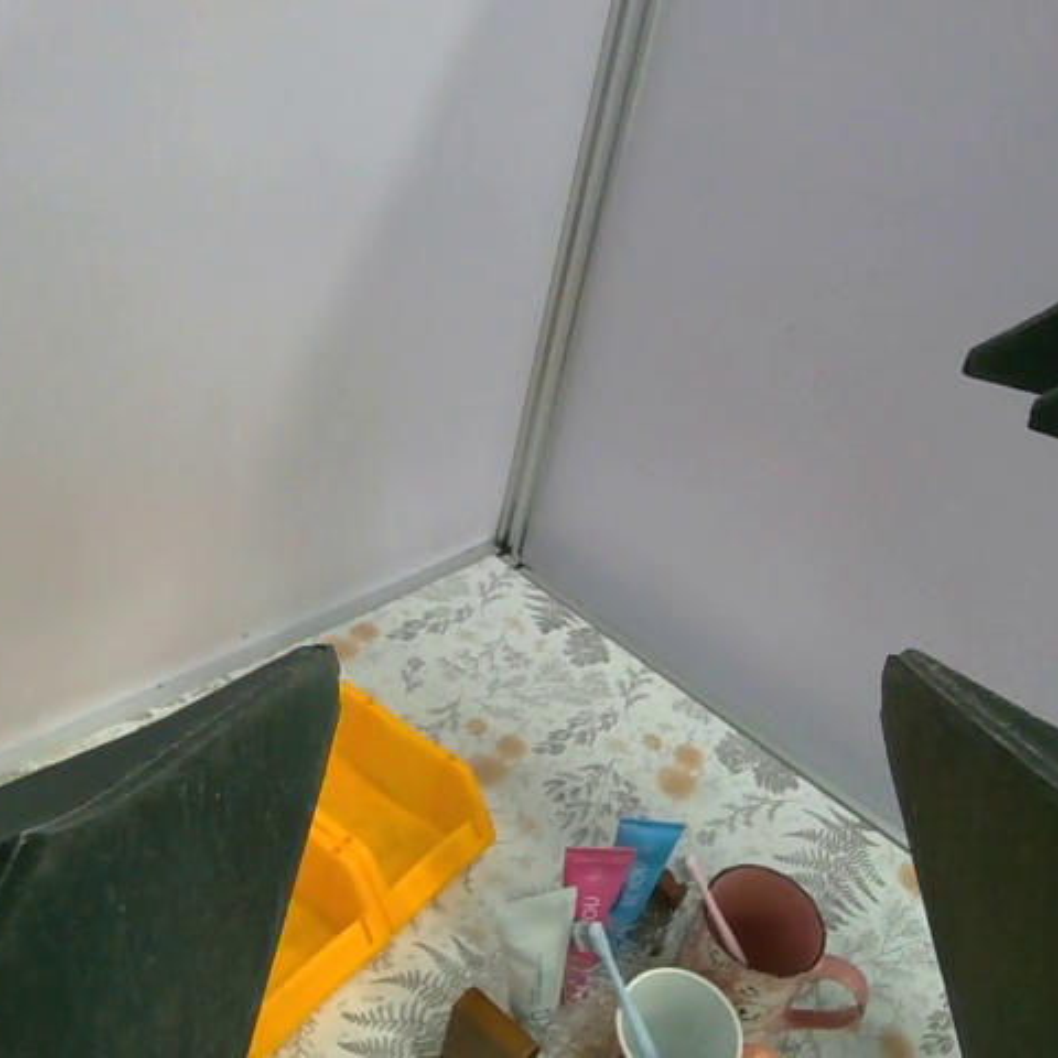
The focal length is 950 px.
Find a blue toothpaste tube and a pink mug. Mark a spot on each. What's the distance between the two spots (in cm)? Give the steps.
Blue toothpaste tube: at (649, 836), depth ≈ 64.9 cm
Pink mug: at (772, 913), depth ≈ 68.4 cm
Gap in the image plane ≈ 11.3 cm
Depth gap = 68.4 − 64.9 = 3.5 cm
Straight-line distance = √(gap in the image plane² + depth gap²) = √(11.3² + 3.5²) = 11.8 cm
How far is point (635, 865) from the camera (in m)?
0.655
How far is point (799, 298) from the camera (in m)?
0.890
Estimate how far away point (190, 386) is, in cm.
72.7
